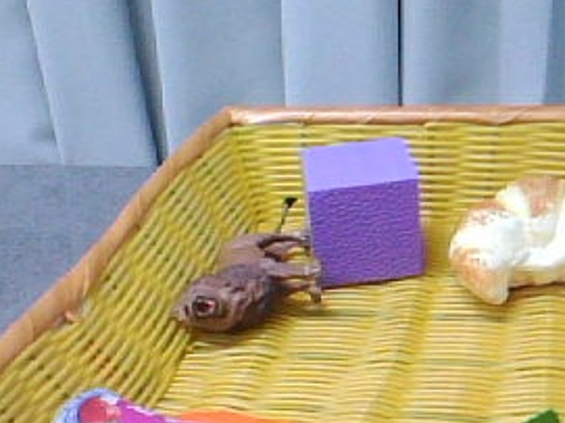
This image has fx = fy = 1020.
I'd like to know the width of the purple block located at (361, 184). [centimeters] Roughly 5.9 centimeters
